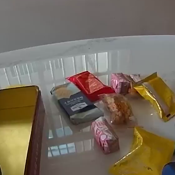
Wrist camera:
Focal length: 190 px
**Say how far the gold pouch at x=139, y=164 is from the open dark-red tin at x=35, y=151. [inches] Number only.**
5.6

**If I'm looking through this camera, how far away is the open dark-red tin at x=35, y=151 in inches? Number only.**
10.0

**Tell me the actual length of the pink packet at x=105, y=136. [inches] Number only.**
2.2

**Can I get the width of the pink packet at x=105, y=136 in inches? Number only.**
1.2

